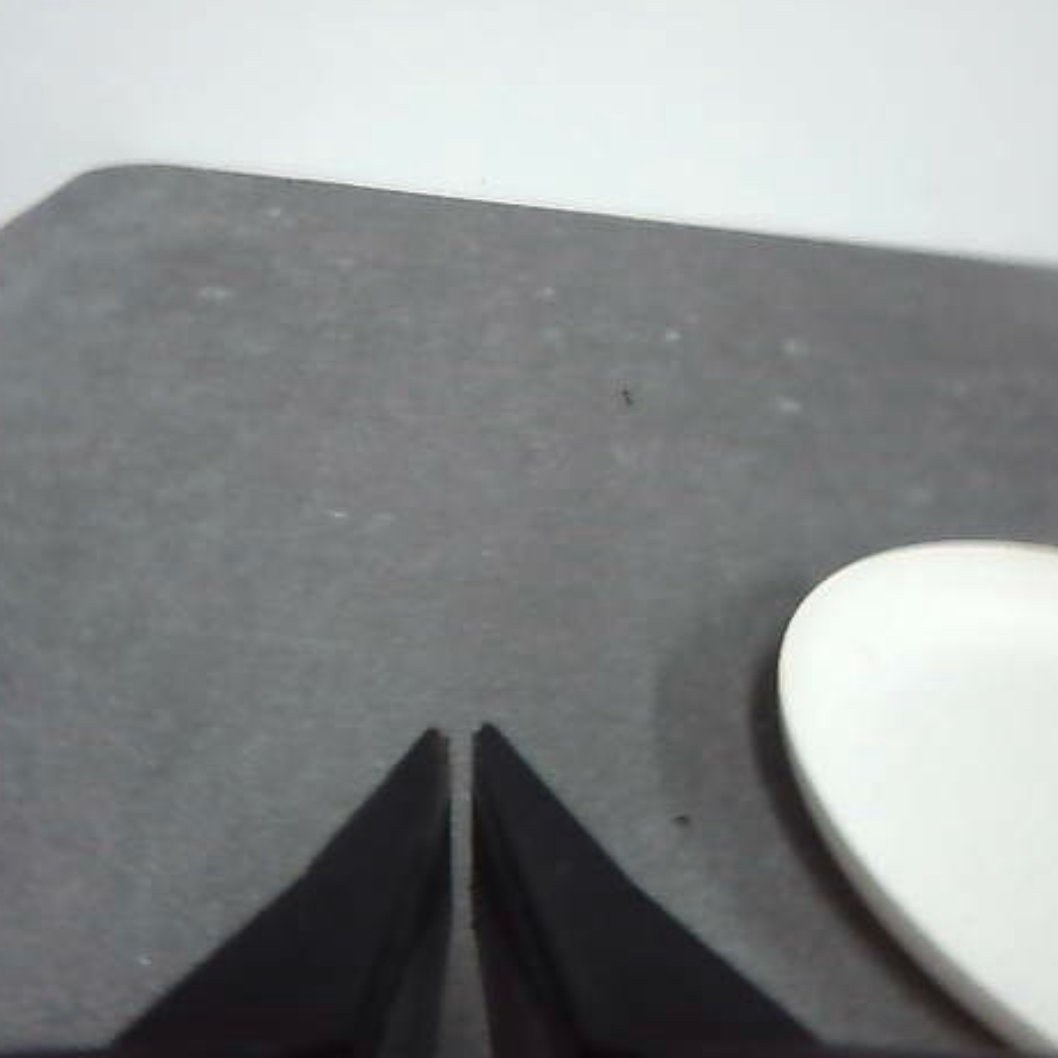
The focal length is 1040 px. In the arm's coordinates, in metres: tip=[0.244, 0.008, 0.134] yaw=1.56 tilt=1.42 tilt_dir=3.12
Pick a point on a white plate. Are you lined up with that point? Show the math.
White plate: pixel (1008, 760)
Where the gripper would land, going straight down: below the picture
Gap right in the picture: about 0.168 m
Gap up in the picture: about 0.136 m
Picture right, in the arm's axes = (cos(yaw), sin(yaw)) = (cos(1.56), sin(1.56)) = (0.011, 1.000)
Picture up, in the arm's axes = (-sin(yaw), cos(yaw)) = (-1.000, 0.011)
Move = gap right * picture right + gap up * picture up = 0.168 * (0.011, 1.000) + 0.136 * (-1.000, 0.011) = (-0.134, 0.169) m
New position = tip + move = (0.244, 0.008) + (-0.134, 0.169) = (0.110, 0.177) m
Length of the move = sqrt((-0.134)^2 + 0.169^2) = 0.216 m
Lined up (within 0.02 m)? 0.216 >= 0.02, so no
